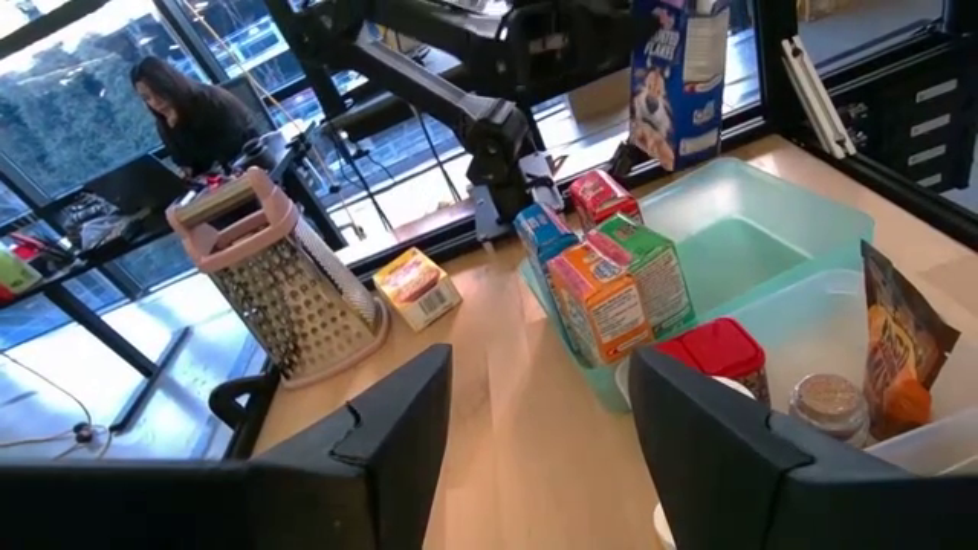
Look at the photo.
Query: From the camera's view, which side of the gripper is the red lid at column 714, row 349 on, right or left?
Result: right
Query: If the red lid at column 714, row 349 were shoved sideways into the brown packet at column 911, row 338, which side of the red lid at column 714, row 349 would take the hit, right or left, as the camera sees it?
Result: right
